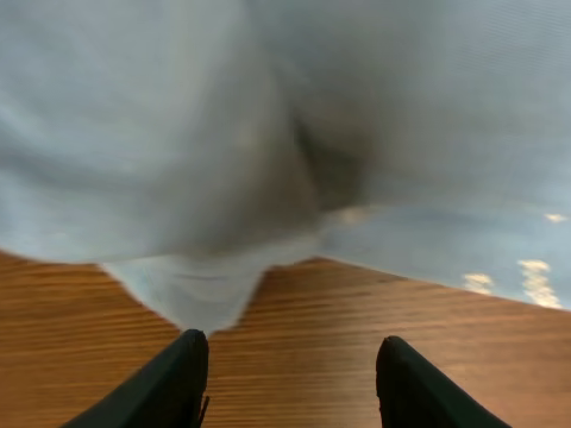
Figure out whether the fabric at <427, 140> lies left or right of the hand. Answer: For the fabric at <427, 140>, it's right.
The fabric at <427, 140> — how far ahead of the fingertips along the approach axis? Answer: Estimated 0.069 m.
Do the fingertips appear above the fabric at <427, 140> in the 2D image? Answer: No.
